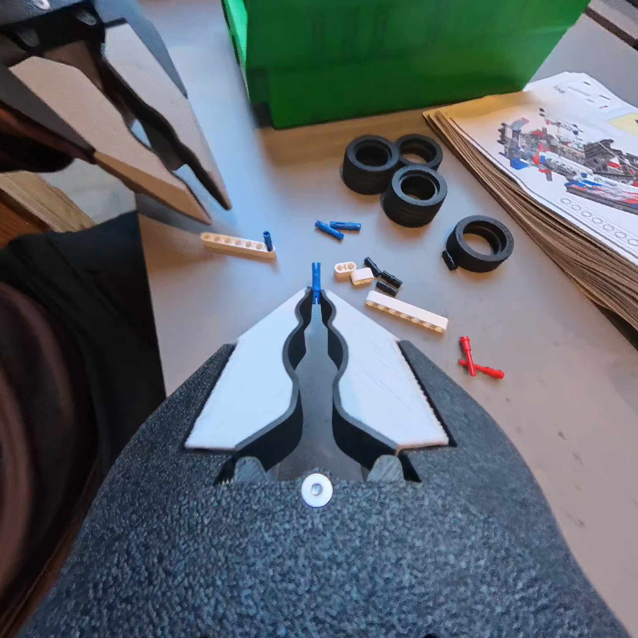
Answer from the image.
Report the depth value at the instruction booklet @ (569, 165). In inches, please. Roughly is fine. about 9 in
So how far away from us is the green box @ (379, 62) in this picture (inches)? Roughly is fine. about 9 in
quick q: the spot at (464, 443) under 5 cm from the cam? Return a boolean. false
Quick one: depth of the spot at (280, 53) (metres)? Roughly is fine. about 0.20 m
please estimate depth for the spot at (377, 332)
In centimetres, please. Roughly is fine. about 10 cm
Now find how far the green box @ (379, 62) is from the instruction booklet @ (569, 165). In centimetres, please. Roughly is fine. about 18 cm
